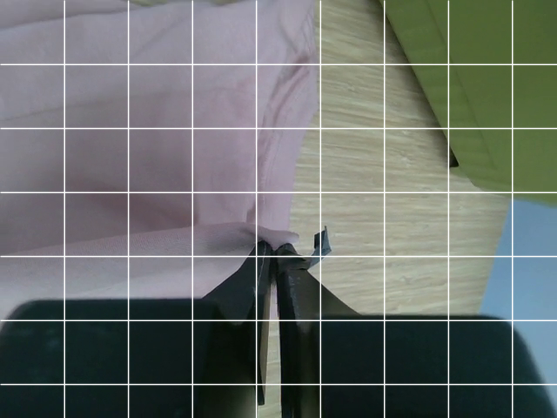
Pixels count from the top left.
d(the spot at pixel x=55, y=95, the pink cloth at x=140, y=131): 48 millimeters.
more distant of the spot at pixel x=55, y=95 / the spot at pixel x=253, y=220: The spot at pixel x=253, y=220.
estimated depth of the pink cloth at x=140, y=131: 212 millimeters.
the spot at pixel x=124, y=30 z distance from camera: 196 millimeters.
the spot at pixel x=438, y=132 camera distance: 323 millimeters.
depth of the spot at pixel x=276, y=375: 315 millimeters.
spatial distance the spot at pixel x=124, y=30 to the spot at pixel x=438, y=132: 274 millimeters.
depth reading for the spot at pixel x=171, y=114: 217 millimeters.
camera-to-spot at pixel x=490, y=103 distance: 231 millimeters.
